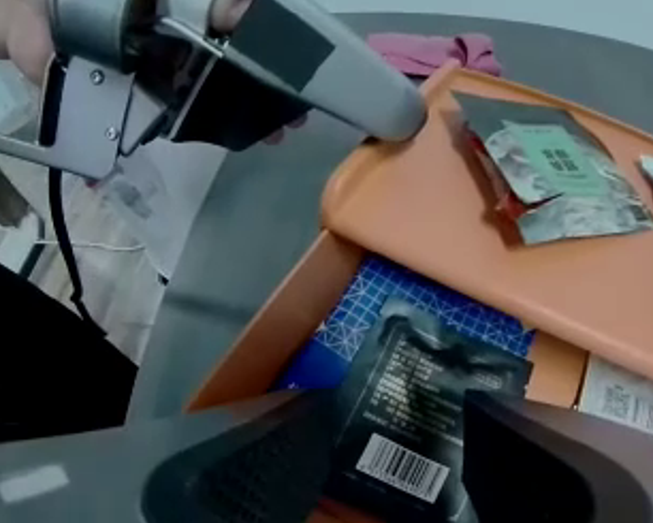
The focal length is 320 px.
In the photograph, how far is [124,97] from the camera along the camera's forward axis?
0.107 m

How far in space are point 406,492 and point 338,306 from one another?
8.8 centimetres

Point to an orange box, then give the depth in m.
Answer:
(252, 342), 0.120 m

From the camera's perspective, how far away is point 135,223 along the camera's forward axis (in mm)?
431

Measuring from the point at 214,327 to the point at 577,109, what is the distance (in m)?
0.241

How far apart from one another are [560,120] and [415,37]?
26.6 cm

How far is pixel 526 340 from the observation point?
134mm

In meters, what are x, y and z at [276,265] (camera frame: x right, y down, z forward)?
(-0.031, 0.003, 0.200)

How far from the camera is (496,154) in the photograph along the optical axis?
0.346 ft

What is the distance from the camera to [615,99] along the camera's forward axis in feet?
0.820

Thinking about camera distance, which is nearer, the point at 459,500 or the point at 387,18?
the point at 459,500

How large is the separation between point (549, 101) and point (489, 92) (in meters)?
0.036

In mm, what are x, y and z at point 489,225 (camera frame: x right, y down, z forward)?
(61, -13, 110)

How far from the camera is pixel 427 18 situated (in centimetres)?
41.4

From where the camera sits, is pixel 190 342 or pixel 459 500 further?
pixel 190 342

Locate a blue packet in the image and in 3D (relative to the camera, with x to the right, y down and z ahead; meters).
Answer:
(457, 314), at (0.061, 0.026, 0.143)

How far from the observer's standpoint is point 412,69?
295 mm

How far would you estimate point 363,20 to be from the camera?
0.427m

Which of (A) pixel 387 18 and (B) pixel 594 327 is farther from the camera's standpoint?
(A) pixel 387 18

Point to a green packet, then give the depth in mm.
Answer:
[566, 173], 103 mm

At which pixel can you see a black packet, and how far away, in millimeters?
(408, 423), 123 millimeters
